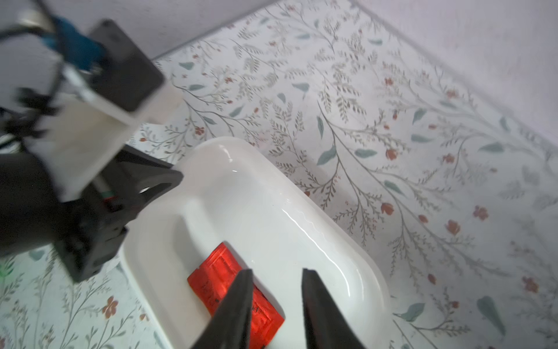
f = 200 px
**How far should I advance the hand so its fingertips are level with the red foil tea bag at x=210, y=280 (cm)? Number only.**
8.3

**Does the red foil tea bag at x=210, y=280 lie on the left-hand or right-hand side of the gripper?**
left

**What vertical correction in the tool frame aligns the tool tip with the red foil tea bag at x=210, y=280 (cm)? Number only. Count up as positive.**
-11.5

